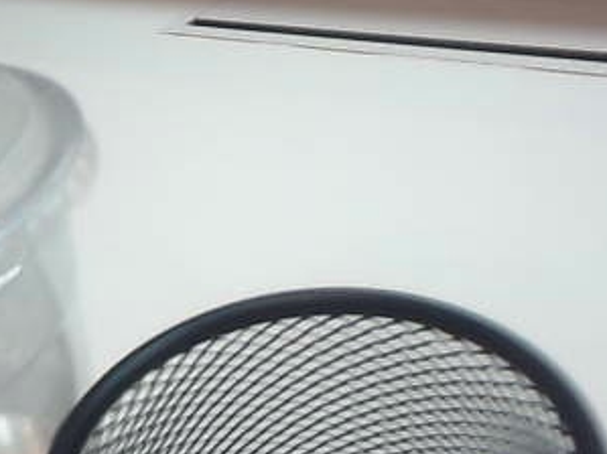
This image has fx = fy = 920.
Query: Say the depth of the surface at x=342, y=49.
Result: Approximately 22.3 in.
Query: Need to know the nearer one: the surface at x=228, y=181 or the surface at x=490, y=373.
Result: The surface at x=490, y=373.
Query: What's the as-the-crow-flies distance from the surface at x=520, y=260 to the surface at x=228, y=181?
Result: Approximately 5.6 in.
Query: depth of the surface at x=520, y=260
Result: Approximately 14.2 in.
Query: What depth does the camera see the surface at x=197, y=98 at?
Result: Approximately 20.7 in.
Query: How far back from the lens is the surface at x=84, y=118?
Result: Approximately 20.2 in.
